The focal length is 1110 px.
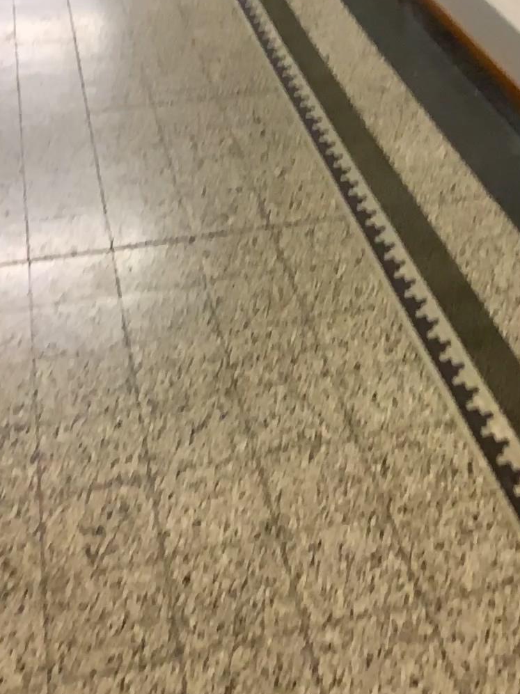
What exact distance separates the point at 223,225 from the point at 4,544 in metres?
1.11

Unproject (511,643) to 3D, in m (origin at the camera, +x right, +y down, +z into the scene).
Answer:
(0.40, 0.47, 1.82)

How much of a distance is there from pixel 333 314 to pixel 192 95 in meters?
1.26

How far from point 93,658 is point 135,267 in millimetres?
1111

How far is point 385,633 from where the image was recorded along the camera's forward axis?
6.05ft

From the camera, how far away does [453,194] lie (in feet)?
9.63

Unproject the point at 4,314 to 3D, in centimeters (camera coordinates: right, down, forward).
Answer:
(-58, -8, 258)

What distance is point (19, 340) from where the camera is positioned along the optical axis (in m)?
2.50

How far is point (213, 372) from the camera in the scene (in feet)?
7.82

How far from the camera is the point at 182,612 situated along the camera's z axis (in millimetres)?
1896

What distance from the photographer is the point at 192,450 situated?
86.5 inches

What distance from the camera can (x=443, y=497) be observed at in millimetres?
2073

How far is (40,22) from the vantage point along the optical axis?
13.2 feet

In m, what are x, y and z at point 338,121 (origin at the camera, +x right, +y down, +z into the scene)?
(0.24, -0.68, 3.30)

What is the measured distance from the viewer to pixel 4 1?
4.19m
